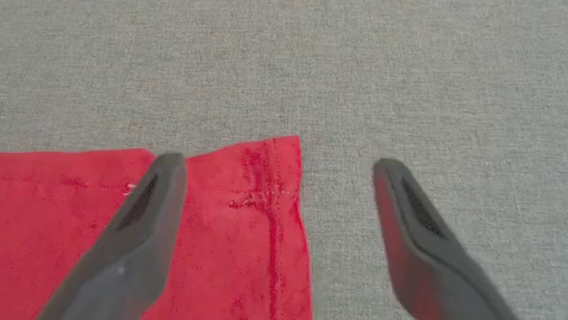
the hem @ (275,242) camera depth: 22.1 cm.
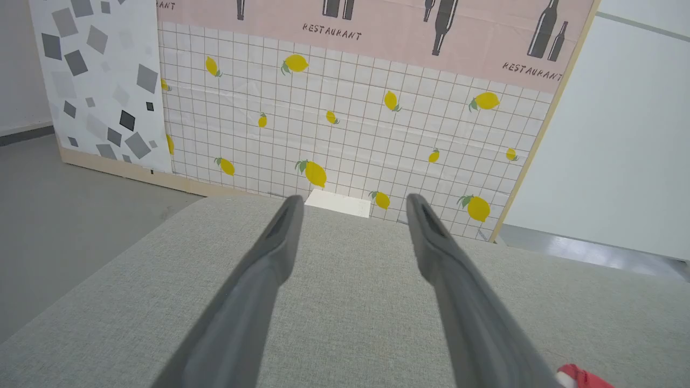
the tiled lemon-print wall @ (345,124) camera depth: 87.9 cm.
